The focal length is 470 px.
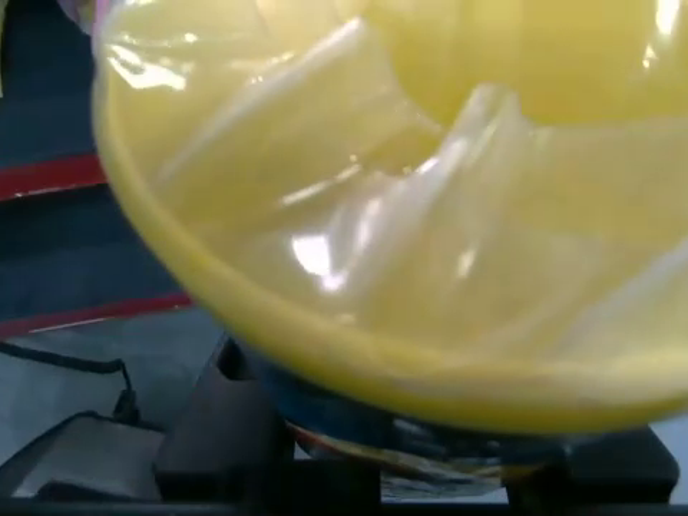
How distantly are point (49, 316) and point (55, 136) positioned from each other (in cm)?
46.5

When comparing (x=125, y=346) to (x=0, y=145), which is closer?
(x=0, y=145)

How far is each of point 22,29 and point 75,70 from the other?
0.104 m

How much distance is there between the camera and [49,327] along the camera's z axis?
3.067 feet

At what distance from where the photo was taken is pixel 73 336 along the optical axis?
987 mm

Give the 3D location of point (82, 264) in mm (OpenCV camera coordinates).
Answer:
(-509, 13, 919)

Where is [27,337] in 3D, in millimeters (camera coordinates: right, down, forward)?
(-662, 167, 990)

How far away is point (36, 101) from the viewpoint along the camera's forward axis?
1.941 ft

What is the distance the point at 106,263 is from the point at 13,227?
0.208 meters

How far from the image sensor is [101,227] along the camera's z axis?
3.082 feet

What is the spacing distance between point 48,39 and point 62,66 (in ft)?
0.168

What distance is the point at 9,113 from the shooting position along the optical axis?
23.04 inches

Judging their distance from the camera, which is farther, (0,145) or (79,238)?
(79,238)

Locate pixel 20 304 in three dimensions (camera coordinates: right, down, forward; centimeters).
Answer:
(-61.5, 8.9, 90.0)

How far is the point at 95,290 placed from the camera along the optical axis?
2.971ft

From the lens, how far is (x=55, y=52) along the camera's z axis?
0.616 metres

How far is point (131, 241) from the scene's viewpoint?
926mm

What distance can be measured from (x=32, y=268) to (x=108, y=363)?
0.236 metres

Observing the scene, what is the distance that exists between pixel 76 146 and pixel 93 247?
413 mm

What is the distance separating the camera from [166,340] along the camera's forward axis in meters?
0.994

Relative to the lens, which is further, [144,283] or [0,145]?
[144,283]
